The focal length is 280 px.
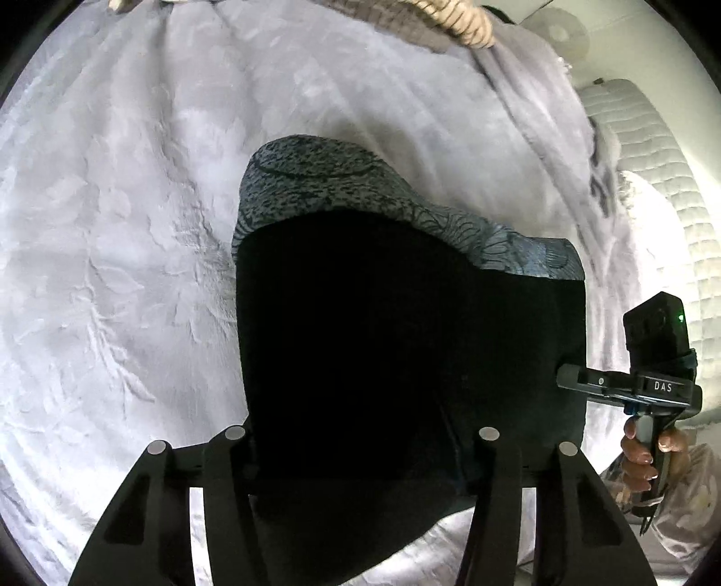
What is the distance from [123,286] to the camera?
11.7 centimetres

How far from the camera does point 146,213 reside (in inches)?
4.90

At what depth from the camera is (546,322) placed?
0.563 ft

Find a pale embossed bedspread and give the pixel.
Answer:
(112, 270)

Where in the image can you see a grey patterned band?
(342,185)

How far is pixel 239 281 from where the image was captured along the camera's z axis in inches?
4.24

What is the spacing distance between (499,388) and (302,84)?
0.28 m

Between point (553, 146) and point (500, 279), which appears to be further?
point (553, 146)

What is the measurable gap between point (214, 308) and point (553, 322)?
0.23 metres

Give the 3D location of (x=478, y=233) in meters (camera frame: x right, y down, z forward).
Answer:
(0.071, -0.045, 0.154)

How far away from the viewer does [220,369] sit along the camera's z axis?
138 millimetres

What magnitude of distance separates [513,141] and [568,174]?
0.20 m

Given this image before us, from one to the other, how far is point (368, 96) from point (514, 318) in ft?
0.75

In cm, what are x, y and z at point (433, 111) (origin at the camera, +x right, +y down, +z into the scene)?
(8.1, -22.1, 24.7)

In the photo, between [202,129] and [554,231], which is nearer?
[202,129]

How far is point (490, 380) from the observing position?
154 millimetres

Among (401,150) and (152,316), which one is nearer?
(152,316)

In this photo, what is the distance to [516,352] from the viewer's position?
0.16m

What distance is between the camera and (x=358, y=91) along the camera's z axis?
0.20 metres
